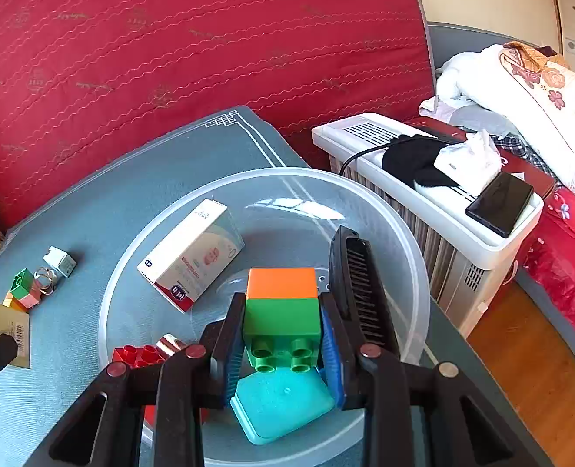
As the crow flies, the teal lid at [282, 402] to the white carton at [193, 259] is 0.108 meters.
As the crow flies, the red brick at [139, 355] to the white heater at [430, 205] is 0.395 meters.
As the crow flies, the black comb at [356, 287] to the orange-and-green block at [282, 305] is 0.046 meters.
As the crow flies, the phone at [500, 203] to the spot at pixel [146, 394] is 0.446 meters.
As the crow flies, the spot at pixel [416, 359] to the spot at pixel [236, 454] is 0.102 meters.
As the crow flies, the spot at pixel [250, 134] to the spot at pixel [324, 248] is 0.265 meters.
